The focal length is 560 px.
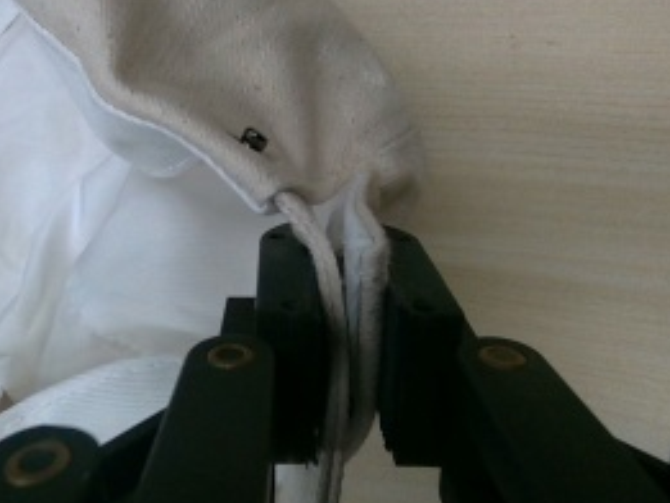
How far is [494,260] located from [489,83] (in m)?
0.05

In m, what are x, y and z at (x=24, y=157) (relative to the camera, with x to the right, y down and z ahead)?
(-0.110, -0.033, 0.187)

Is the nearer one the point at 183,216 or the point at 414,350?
the point at 414,350

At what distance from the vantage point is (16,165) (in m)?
0.19

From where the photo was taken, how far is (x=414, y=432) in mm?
81

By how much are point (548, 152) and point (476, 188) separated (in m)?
0.02

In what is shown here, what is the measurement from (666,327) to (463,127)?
0.08 meters

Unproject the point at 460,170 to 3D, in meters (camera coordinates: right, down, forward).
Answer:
(0.036, -0.024, 0.167)

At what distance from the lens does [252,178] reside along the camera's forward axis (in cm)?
9.8

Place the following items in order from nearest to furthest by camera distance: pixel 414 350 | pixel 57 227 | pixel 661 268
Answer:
1. pixel 414 350
2. pixel 661 268
3. pixel 57 227

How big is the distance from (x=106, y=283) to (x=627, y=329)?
0.495 ft

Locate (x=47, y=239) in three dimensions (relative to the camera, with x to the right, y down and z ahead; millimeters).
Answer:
(-98, -4, 182)

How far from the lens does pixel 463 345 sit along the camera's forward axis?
0.08m

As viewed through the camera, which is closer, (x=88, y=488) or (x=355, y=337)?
(x=88, y=488)

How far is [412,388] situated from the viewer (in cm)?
8.0

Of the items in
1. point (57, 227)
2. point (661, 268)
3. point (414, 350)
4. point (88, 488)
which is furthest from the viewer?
point (57, 227)

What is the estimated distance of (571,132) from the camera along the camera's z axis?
16.0cm

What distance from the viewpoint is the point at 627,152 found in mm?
158

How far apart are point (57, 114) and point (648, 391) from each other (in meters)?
0.20

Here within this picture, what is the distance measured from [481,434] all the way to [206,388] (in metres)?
0.03

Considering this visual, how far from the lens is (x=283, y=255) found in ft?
0.31

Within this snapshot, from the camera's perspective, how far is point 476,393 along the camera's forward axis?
0.226ft

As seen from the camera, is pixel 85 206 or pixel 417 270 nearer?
pixel 417 270
